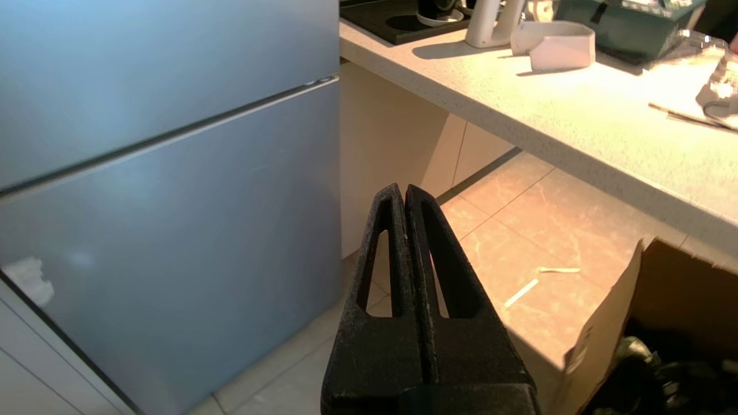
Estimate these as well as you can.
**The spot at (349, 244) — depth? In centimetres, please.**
approximately 124.7 centimetres

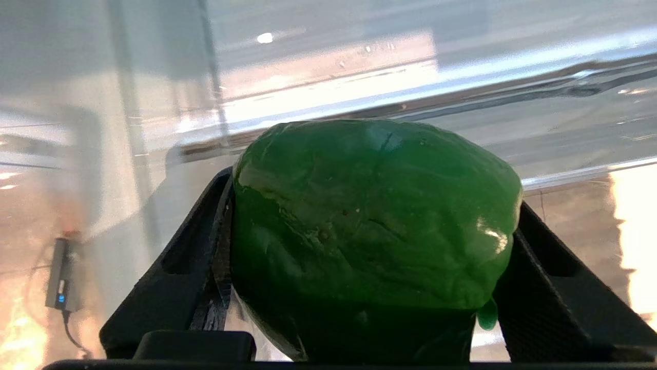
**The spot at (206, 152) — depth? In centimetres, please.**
approximately 24.3 centimetres

